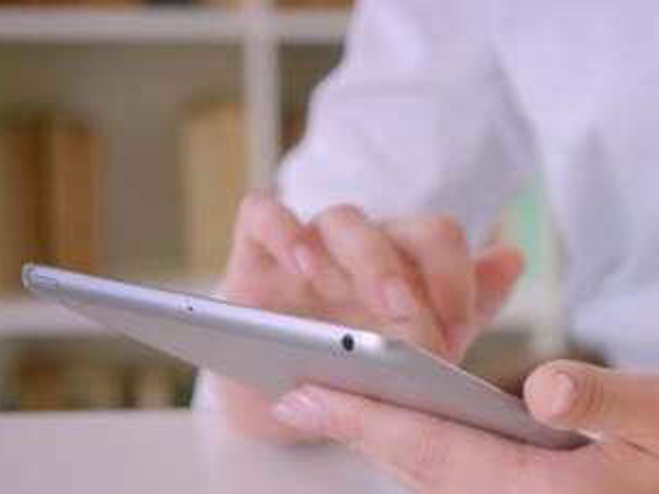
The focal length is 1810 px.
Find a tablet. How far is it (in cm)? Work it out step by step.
Pixel: (294, 353)
Edges: (24, 281), (585, 439)
Span in pixels = sqrt((585 - 24)^2 + (439 - 281)^2) = 583 px
Actual span: about 18.2 cm
Depth = focal length * actual span / span in pixels = 1810 * 18.2 / 583 = 56.5 cm
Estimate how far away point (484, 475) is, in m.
0.574
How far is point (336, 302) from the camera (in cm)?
74.4
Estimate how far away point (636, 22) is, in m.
0.876
